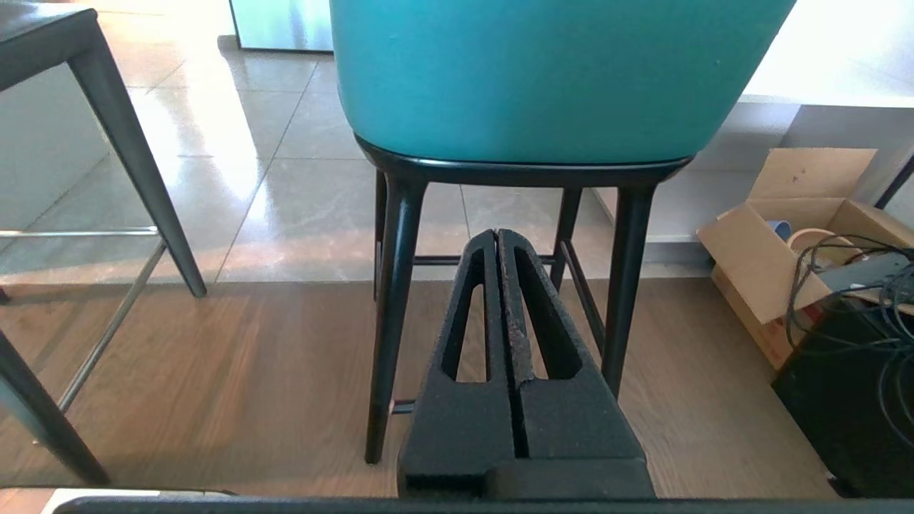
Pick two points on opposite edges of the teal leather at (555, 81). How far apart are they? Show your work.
Actual span ≈ 34.2 cm
Endpoints: (339, 81), (747, 81)
Span in the image = 747 − 339 = 408 px
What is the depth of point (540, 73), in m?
0.34
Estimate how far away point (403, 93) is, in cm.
36.4
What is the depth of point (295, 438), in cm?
78.4
